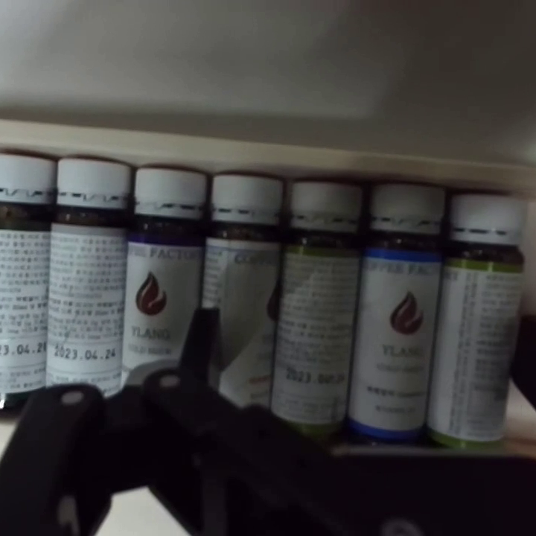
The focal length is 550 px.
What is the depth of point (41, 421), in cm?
10.0
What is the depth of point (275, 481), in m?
0.08
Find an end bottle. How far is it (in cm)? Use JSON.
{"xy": [477, 342], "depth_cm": 15.4}
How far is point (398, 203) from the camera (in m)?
0.15
